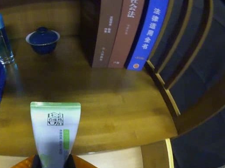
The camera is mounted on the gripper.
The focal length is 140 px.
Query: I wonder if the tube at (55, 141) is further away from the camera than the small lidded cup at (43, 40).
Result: No
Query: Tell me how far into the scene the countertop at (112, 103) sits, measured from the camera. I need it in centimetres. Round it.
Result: Close to 25 cm.
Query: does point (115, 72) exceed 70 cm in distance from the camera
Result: No
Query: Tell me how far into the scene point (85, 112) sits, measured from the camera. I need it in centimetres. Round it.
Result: The camera is 23 cm from point (85, 112).
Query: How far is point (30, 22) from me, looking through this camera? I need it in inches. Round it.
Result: About 12 in from the camera.
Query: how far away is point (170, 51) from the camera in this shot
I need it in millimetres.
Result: Roughly 265 mm.
